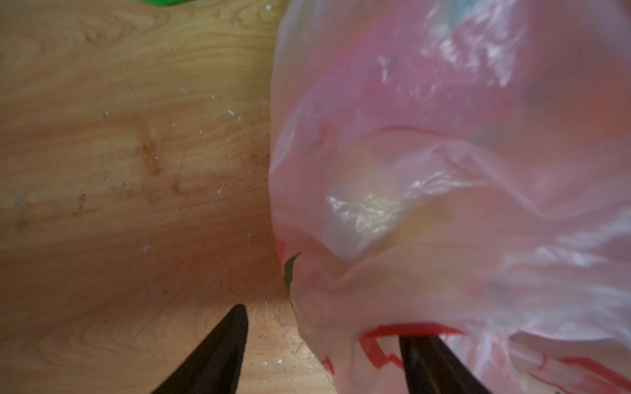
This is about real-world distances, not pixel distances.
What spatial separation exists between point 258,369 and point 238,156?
139 millimetres

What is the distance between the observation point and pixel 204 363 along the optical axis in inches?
2.48

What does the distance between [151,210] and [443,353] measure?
0.188 metres

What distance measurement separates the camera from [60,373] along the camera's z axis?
15.3 cm

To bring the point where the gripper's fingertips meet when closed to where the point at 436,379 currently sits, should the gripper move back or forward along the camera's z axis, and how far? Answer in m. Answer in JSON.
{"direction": "back", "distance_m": 0.030}

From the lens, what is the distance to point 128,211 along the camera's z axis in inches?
6.32

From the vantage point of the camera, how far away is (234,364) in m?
0.084

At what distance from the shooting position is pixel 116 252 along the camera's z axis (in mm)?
158

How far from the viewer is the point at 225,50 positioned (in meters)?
0.168

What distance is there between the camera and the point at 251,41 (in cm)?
16.8

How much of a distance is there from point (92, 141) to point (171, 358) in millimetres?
158

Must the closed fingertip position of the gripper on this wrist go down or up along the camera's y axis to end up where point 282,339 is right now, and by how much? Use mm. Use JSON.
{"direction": "down", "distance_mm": 45}

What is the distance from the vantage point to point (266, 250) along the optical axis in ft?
0.511

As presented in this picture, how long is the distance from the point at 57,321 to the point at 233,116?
183 millimetres

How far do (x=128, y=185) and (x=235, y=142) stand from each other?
84 mm

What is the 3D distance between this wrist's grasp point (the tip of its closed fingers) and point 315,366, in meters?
0.082

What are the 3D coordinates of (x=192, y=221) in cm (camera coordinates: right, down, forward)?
(-9.2, 2.1, 15.9)

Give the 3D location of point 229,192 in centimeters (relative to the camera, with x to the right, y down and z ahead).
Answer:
(-6.6, 0.2, 16.0)

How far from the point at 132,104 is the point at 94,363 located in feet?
0.569

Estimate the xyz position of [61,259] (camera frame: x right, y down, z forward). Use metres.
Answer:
(-0.186, 0.047, 0.159)

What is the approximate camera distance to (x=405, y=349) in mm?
85

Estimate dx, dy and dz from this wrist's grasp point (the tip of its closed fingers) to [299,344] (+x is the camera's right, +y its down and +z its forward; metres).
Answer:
(-0.013, 0.048, 0.056)
